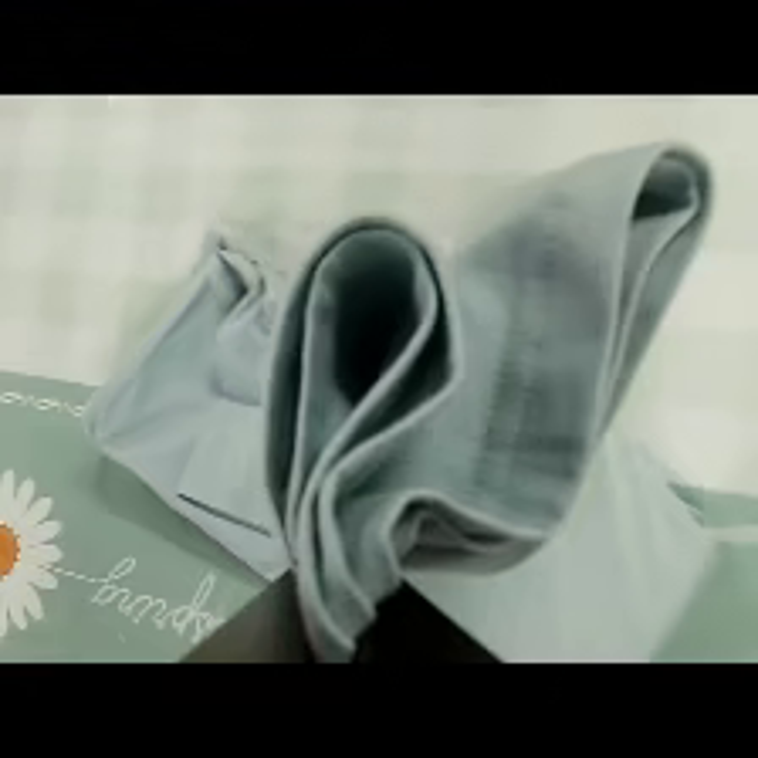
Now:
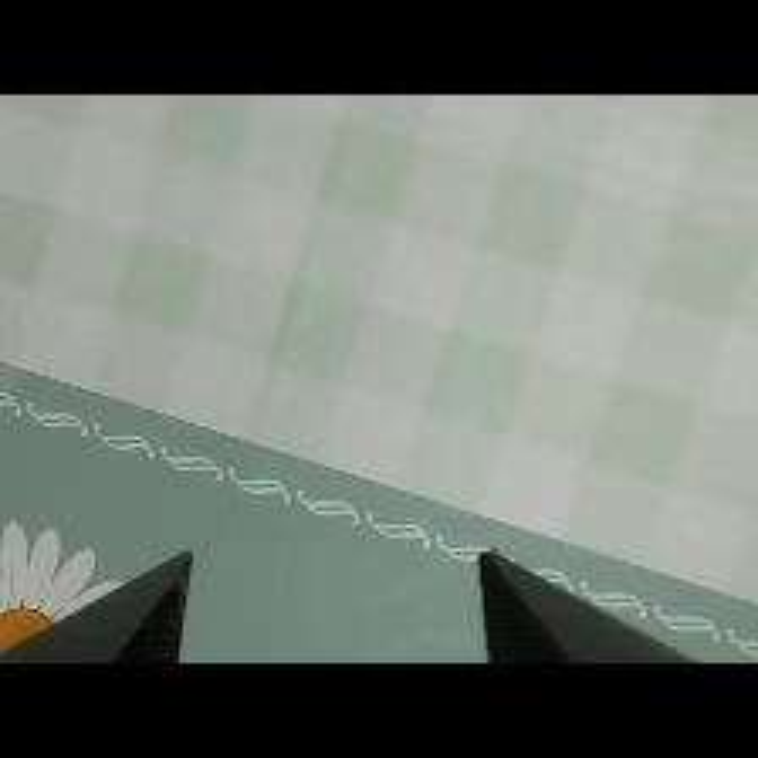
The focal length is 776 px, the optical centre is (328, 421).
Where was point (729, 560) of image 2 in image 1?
out of view
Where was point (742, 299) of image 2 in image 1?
out of view
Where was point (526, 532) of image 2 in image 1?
out of view
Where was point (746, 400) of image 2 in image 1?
out of view
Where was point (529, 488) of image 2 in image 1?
out of view
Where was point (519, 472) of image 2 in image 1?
out of view
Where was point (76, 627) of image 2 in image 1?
on the gripper
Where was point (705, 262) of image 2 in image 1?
out of view
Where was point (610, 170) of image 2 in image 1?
out of view
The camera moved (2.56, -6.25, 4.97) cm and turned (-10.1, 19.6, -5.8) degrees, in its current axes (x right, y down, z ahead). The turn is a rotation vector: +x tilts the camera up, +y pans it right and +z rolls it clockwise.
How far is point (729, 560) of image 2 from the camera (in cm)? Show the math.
Same point in image 1: out of view, so can't triangulate
Depth ≈ 36.7 cm
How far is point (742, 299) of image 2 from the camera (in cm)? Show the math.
Same point in image 1: out of view, so can't triangulate
Depth ≈ 35.8 cm
